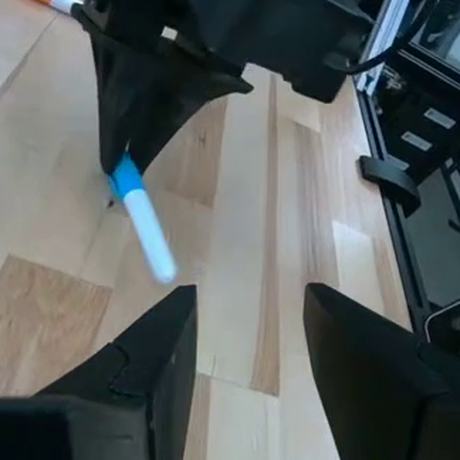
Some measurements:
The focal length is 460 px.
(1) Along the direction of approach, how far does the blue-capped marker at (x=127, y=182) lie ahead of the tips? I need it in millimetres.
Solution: Approximately 130 mm.
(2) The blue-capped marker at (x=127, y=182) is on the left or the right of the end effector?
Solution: It's left for the blue-capped marker at (x=127, y=182).
